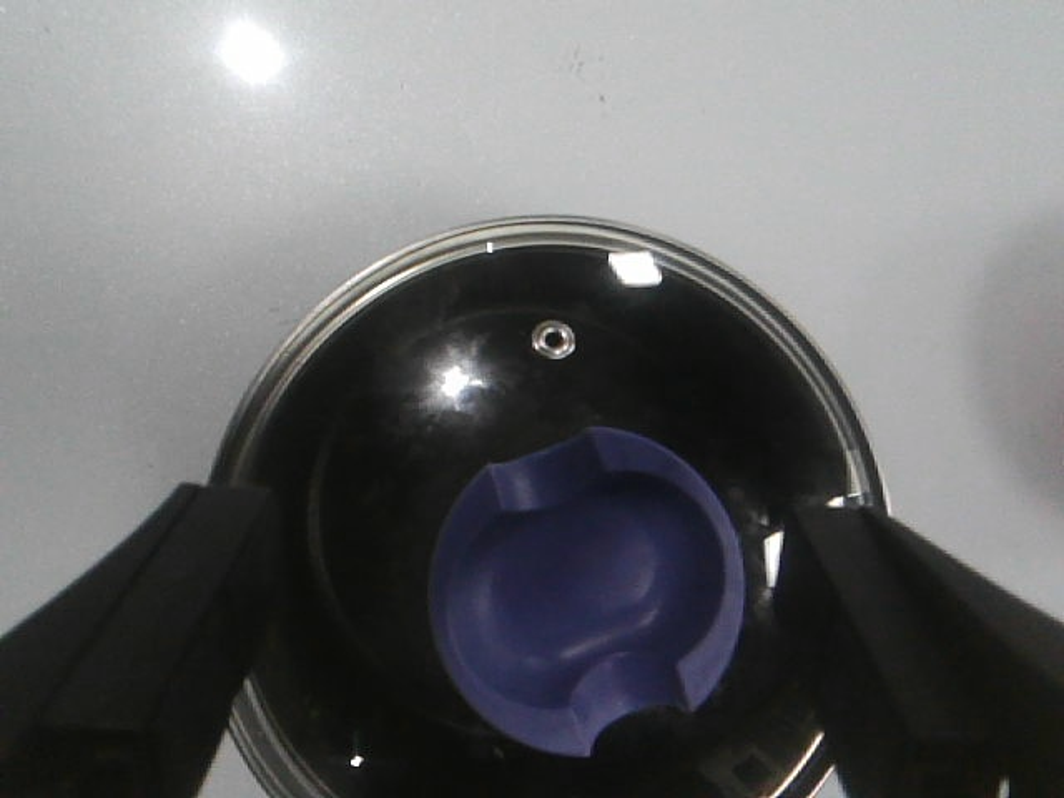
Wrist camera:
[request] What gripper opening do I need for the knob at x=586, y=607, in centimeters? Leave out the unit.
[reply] 6.1
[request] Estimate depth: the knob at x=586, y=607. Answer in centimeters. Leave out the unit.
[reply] 15.8
